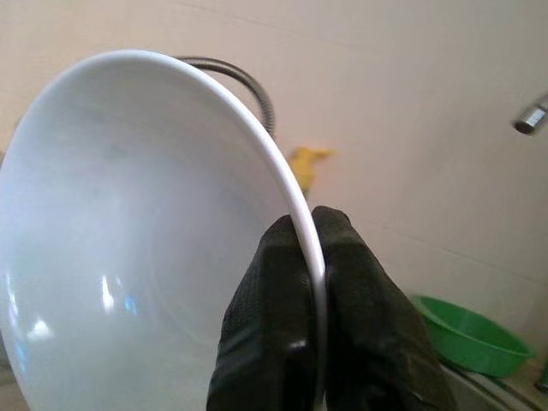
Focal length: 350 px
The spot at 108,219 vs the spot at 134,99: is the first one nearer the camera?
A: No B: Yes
A: No
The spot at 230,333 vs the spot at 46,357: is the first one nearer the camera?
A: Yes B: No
A: Yes
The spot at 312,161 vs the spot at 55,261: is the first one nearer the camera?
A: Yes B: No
B: No
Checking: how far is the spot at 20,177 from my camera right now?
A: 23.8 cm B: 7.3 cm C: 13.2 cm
C: 13.2 cm
